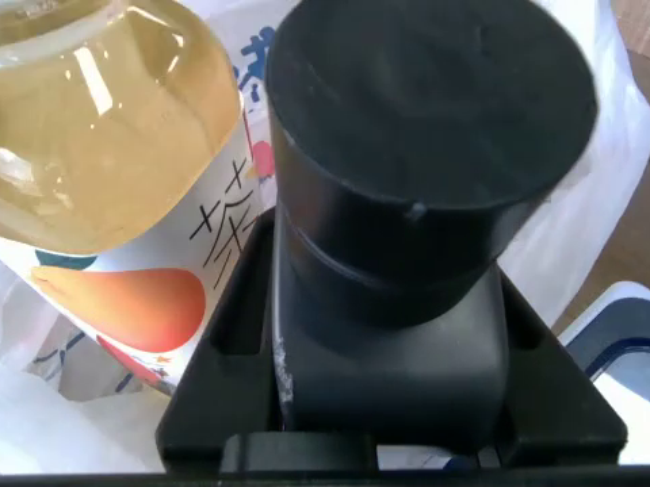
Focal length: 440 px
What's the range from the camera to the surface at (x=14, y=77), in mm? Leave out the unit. 72
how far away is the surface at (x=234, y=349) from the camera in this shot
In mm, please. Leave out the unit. 86
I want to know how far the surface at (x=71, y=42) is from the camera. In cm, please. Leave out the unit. 7.4
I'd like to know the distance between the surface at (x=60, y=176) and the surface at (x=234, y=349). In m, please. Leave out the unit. 0.045
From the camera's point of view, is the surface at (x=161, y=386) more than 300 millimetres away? no
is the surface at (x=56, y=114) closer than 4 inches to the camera yes
